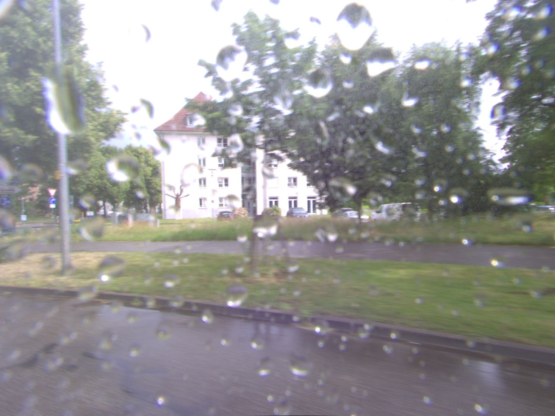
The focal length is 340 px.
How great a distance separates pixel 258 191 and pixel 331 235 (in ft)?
118

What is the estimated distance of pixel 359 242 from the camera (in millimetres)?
12965

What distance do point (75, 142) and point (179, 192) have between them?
1482 inches

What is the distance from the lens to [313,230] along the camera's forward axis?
616 inches

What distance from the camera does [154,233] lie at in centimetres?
1858

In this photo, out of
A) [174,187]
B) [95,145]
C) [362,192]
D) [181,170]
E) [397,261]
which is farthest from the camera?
[181,170]

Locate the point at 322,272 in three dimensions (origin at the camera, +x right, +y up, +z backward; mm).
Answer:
(1022, -1391, -7582)

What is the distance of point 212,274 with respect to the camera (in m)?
7.49

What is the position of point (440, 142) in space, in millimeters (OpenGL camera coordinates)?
(8582, 3330, -17580)

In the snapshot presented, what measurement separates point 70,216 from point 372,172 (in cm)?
1063

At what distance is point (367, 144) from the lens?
13523 mm

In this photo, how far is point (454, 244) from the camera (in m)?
11.4

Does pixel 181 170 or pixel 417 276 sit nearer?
pixel 417 276

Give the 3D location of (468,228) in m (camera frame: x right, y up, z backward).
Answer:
(7.67, -0.81, -13.32)

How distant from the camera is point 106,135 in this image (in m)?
11.2

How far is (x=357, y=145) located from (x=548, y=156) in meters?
12.8

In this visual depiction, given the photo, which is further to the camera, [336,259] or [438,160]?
[438,160]

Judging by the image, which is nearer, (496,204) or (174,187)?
(496,204)

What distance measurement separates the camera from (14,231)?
69.0ft

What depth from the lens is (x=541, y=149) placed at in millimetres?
18513

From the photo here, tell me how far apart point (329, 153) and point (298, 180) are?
35583 mm

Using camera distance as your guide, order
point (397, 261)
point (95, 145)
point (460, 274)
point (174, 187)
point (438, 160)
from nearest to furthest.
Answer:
1. point (460, 274)
2. point (397, 261)
3. point (95, 145)
4. point (438, 160)
5. point (174, 187)

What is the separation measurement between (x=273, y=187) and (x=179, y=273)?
42280 mm
